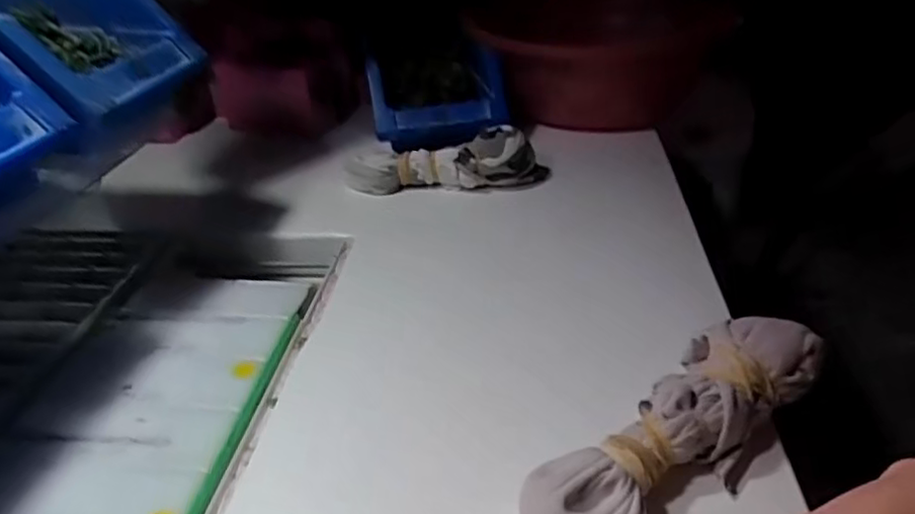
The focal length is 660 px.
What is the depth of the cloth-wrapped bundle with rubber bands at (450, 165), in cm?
54.5
